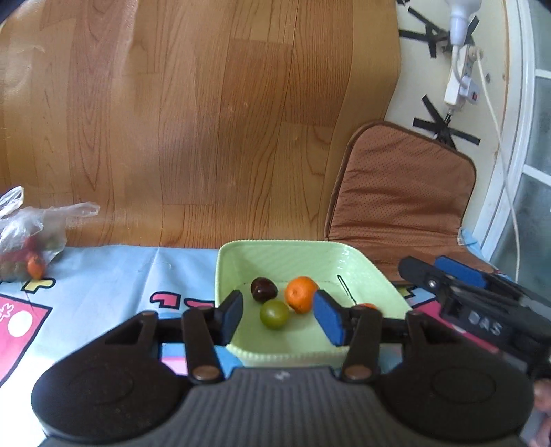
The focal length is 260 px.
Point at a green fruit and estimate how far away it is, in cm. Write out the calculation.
Position in the image: (274, 314)
Opposite edges: (263, 303), (285, 324)
Span in the image = √((285 − 263)² + (324 − 303)²) = 30 px
Physical span ≈ 3.0 cm
Depth = focal length × physical span / span in the image = 260 × 3.0 / 30 = 26.0 cm
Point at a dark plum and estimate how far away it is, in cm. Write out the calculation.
Position in the image: (263, 289)
Opposite edges: (251, 294), (274, 284)
Span in the image = √((274 − 251)² + (294 − 284)²) = 25 px
Physical span ≈ 2.7 cm
Depth = focal length × physical span / span in the image = 260 × 2.7 / 25 = 28.1 cm
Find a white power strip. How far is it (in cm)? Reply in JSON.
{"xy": [464, 75], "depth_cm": 32.4}
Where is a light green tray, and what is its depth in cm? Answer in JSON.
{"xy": [361, 261], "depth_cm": 30.0}
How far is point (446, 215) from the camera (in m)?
0.505
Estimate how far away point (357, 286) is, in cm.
29.7
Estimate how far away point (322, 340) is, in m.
0.240
